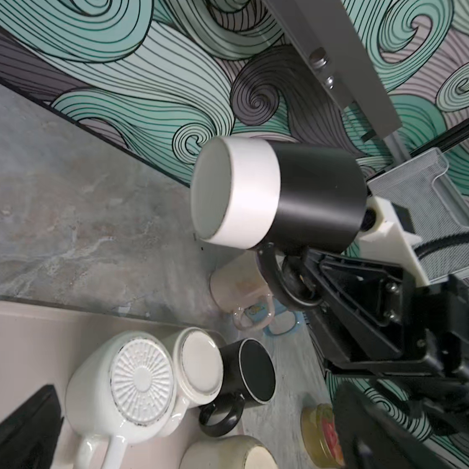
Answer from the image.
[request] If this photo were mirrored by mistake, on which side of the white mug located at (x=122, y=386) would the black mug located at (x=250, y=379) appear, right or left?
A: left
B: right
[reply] A
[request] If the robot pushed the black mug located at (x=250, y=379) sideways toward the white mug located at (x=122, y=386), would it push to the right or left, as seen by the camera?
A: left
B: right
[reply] A
